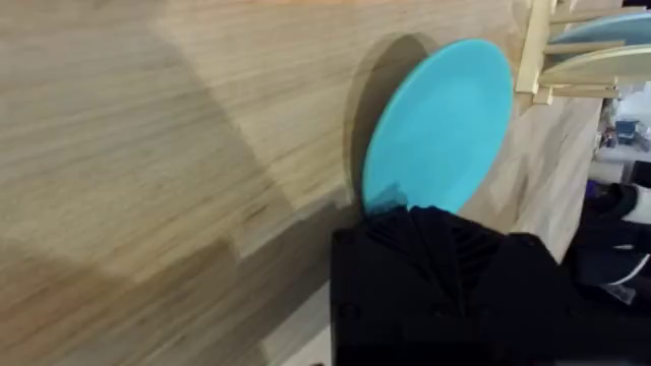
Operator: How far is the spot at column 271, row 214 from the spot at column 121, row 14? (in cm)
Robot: 8.2 cm
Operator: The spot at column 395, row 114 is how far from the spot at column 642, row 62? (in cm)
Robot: 25.8 cm
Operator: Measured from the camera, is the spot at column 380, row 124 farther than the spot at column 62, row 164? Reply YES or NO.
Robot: YES
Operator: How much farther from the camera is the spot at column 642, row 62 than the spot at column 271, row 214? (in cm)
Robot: 14.5 cm
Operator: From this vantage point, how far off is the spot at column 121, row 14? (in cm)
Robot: 9.4 cm
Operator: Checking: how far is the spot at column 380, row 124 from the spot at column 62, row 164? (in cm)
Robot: 12.0 cm
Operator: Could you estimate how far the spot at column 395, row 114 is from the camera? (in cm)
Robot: 17.1 cm
